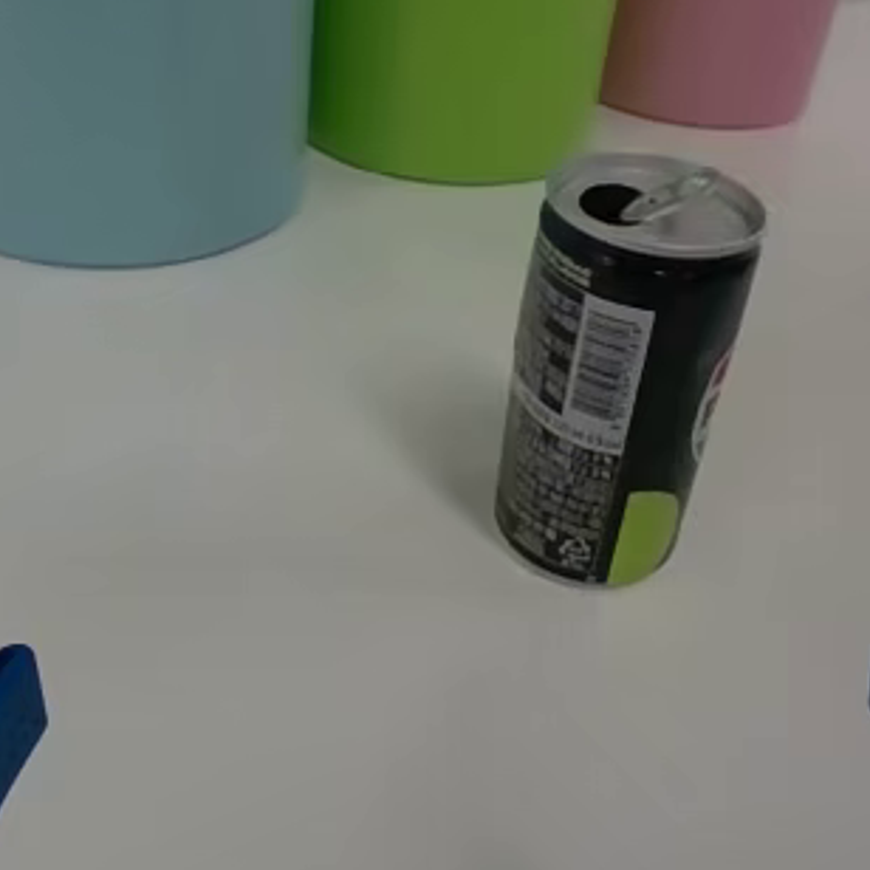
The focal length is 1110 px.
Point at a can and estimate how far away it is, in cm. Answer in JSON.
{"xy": [634, 303], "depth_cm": 24.8}
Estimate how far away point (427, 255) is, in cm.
44.7
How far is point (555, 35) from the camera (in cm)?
47.8
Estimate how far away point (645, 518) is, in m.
0.285
